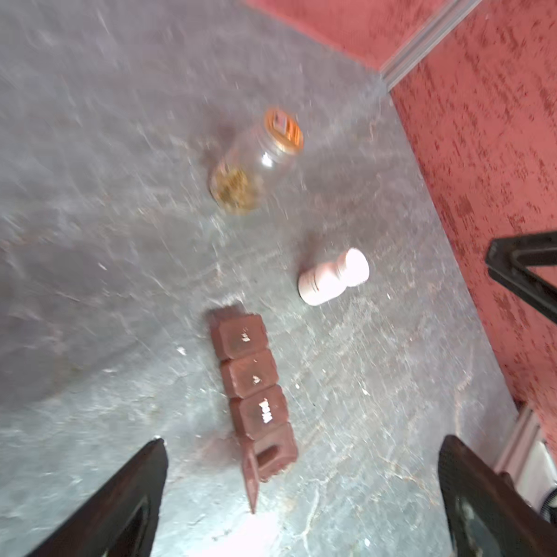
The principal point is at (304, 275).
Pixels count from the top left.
<question>Along the camera's axes (x right, y down, z forward), how many m is the white bottle from the gripper's fingertips in x, in y, and in z? Make each value positive if it lies on that axis's positive side of the fingertips.</question>
<answer>(0.024, -0.046, 0.214)</answer>
